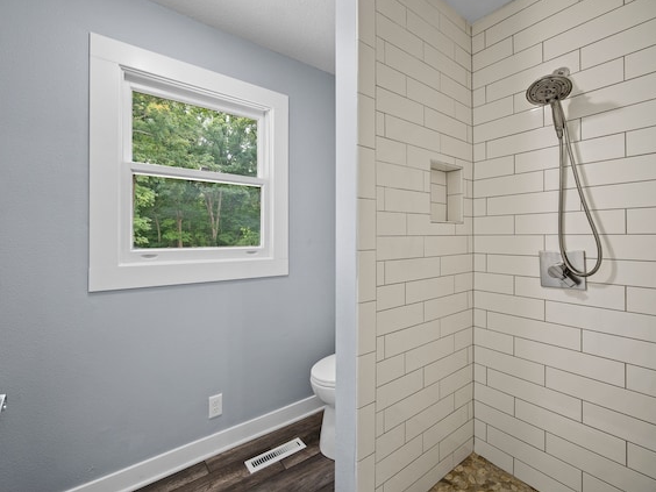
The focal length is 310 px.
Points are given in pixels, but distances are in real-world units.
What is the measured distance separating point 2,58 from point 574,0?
2212 mm

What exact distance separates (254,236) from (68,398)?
1166 mm

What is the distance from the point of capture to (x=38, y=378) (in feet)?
4.16

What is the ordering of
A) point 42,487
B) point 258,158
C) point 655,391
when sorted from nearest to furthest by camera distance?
point 655,391
point 42,487
point 258,158

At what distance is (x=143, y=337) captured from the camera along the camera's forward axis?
5.00 ft

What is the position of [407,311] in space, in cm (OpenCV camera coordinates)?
(31, 25, 121)

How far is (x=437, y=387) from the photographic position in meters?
1.33

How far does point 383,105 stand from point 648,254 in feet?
3.33

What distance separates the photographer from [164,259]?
163 centimetres

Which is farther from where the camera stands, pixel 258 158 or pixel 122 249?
pixel 258 158

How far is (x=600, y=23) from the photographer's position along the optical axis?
1111 millimetres

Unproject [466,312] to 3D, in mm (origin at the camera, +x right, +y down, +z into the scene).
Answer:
(664, 317, 1483)

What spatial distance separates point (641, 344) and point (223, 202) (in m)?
1.96

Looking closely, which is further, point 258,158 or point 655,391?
point 258,158

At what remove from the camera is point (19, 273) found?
1234 mm

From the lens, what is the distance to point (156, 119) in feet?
5.34

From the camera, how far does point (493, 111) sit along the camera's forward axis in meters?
1.41

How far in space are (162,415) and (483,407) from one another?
159cm

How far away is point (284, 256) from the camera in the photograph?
2.01m

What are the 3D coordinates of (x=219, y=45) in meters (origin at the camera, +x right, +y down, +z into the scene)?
(-0.62, -1.13, 1.74)

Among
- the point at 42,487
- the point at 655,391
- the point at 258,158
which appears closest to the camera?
the point at 655,391

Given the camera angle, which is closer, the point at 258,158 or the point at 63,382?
the point at 63,382

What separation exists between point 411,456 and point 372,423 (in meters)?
0.30
